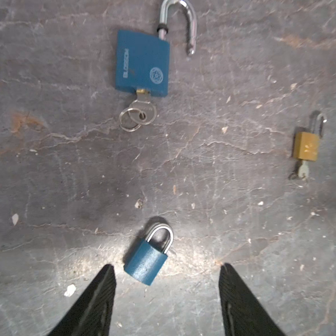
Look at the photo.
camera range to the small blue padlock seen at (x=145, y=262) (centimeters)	14.1
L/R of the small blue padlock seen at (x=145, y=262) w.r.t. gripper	left
